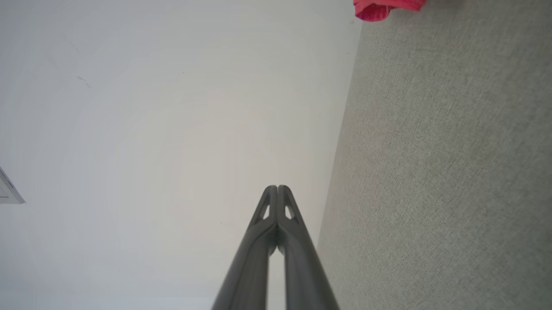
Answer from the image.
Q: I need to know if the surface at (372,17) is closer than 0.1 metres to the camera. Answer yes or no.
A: no
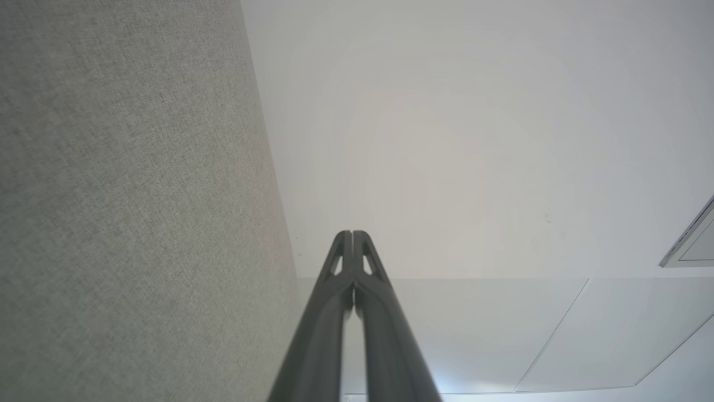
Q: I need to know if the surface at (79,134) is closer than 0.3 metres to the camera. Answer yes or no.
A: yes
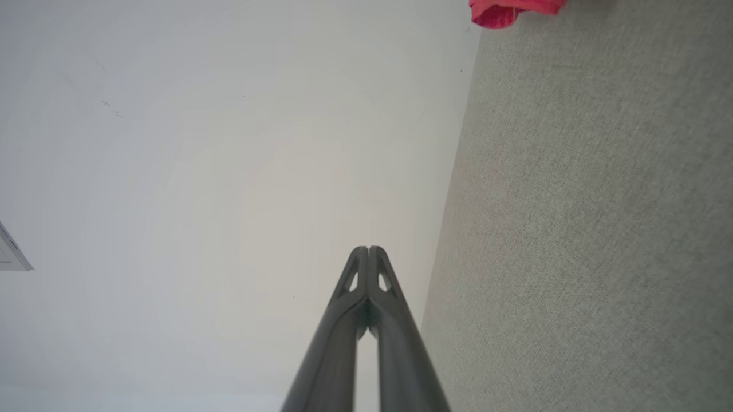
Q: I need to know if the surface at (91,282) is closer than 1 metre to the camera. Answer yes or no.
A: yes
